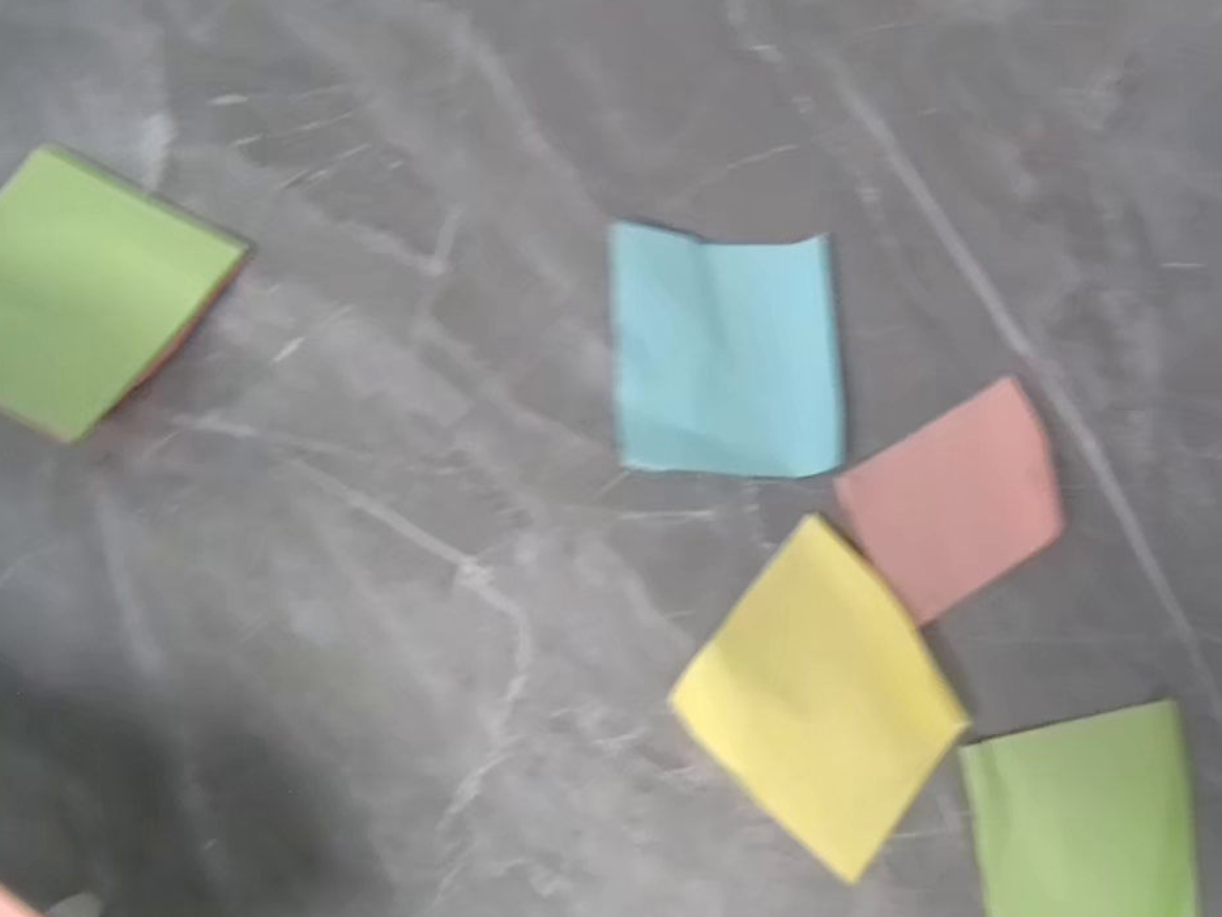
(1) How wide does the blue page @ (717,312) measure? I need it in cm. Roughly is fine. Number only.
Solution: 7
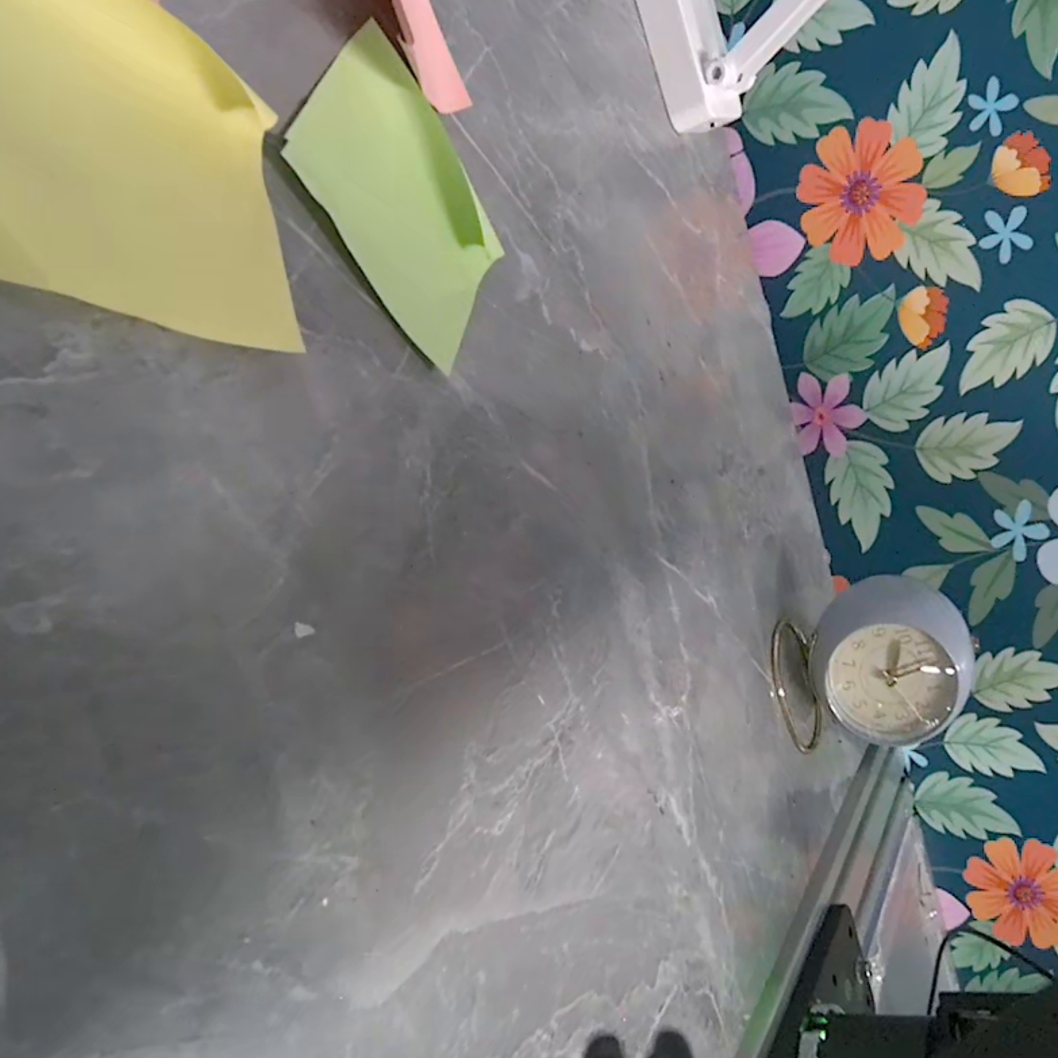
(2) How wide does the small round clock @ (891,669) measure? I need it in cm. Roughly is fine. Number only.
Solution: 9
